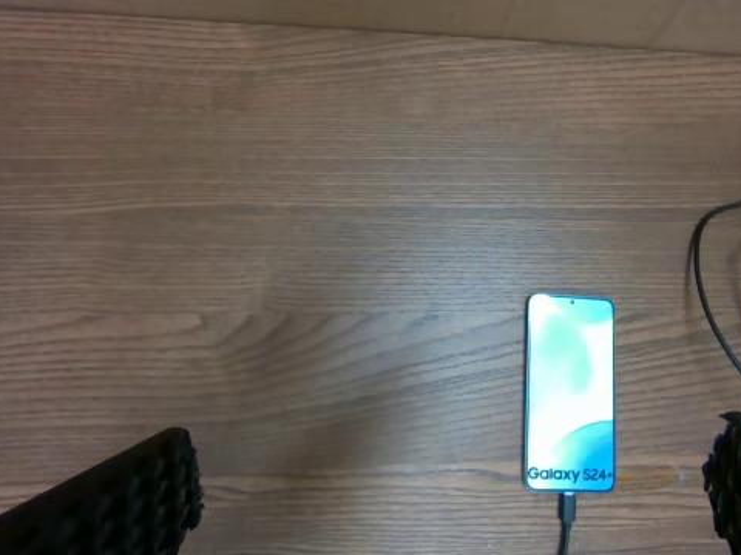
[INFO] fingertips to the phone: 34.1 cm
